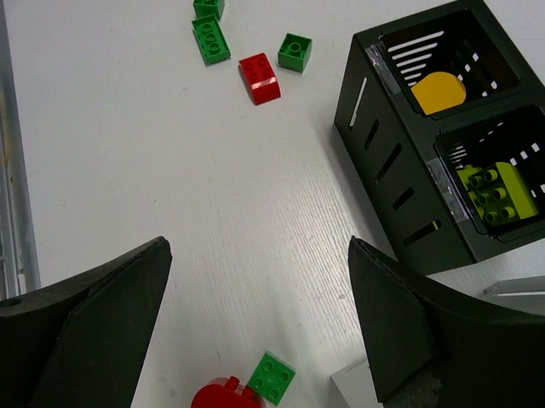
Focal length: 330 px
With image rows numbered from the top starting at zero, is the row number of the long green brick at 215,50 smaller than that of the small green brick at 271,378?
yes
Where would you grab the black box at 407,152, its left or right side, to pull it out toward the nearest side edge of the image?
right
